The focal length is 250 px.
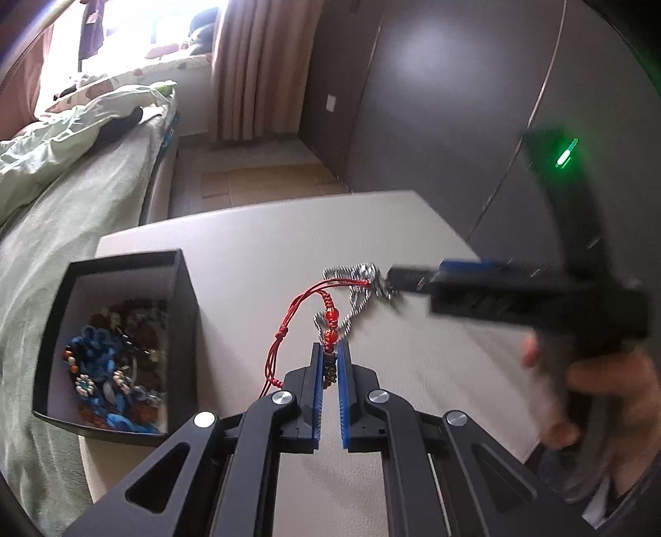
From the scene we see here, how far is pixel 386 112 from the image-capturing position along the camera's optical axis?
79.0 cm

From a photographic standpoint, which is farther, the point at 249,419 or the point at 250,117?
the point at 250,117

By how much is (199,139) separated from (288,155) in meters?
0.62

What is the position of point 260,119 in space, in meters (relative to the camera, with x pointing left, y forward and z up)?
(0.422, 1.272, 0.988)

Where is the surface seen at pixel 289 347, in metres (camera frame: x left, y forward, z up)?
(0.028, 0.172, -0.045)

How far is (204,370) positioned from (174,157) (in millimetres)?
1207

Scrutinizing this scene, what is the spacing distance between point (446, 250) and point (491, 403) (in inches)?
7.11

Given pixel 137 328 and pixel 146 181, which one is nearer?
pixel 137 328

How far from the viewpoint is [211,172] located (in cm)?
111.8

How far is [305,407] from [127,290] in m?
0.14

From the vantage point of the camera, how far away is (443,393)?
0.17 m

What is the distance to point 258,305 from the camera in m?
0.19

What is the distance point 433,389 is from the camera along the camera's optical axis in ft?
0.55

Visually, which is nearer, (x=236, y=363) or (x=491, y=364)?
(x=236, y=363)

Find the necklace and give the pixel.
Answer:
[360,285]

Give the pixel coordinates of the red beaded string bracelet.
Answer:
[329, 318]

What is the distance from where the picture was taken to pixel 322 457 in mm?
127

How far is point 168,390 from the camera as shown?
87 millimetres

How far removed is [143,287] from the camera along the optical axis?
0.438 feet

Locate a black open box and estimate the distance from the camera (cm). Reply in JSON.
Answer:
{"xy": [188, 314], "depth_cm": 14.4}
